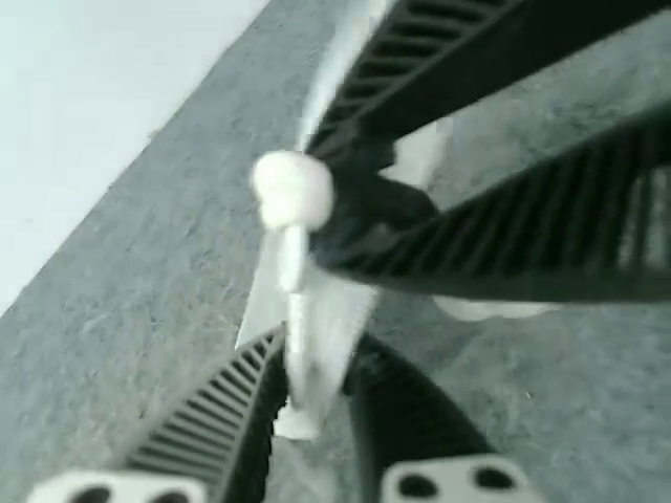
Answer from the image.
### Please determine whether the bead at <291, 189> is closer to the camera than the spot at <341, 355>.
Yes.

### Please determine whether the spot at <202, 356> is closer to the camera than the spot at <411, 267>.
No.

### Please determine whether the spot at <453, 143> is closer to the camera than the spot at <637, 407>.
No.

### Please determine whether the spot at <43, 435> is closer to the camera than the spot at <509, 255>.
No.

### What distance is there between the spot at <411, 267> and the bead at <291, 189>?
2.6 centimeters.

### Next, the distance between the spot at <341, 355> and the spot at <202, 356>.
21.2 centimeters.

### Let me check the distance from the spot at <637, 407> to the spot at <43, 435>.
36.8 centimeters.

